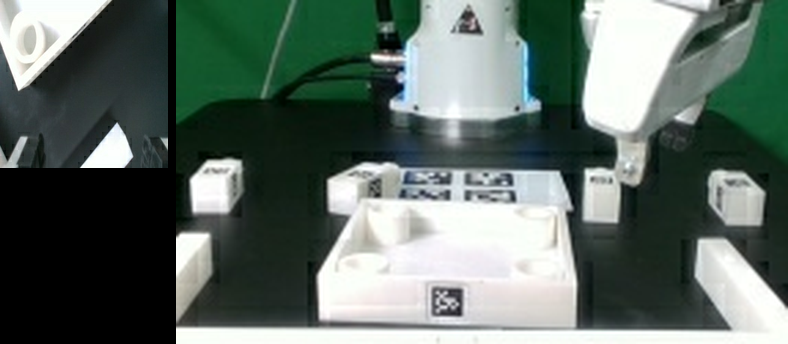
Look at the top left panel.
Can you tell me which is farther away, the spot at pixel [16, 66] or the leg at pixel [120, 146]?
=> For the spot at pixel [16, 66] versus the leg at pixel [120, 146], the deeper object is the leg at pixel [120, 146].
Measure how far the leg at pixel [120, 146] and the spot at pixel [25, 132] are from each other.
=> Between the leg at pixel [120, 146] and the spot at pixel [25, 132], the distance is 13.5 centimetres.
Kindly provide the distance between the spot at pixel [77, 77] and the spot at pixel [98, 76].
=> A string stretched from the spot at pixel [77, 77] to the spot at pixel [98, 76] would measure 3.1 centimetres.
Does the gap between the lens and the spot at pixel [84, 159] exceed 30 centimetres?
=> No.
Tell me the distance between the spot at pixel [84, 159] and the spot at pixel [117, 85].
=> Straight-line distance, the spot at pixel [84, 159] to the spot at pixel [117, 85]: 8.2 centimetres.
